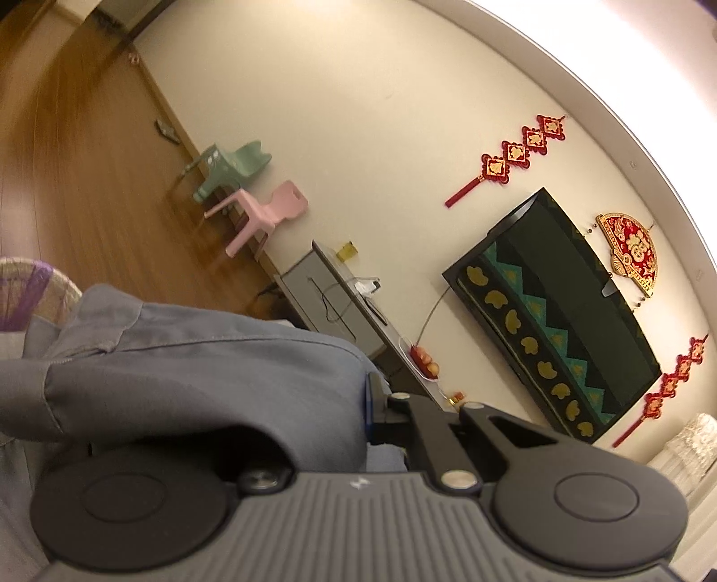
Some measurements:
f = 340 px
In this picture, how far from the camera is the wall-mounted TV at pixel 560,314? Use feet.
Looks like 5.3 feet.
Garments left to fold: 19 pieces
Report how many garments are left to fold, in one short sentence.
There are 19 pieces left to fold.
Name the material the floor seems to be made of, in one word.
Wood
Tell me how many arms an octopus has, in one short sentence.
An octopus has eight arms.
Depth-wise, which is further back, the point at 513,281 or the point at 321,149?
The point at 321,149, it's more distant.
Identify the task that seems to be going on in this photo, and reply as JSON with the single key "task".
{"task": "handling a piece of grey clothing with a gripper"}
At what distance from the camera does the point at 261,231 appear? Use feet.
About 6.9 feet from the camera.
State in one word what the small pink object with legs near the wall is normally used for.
Sitting
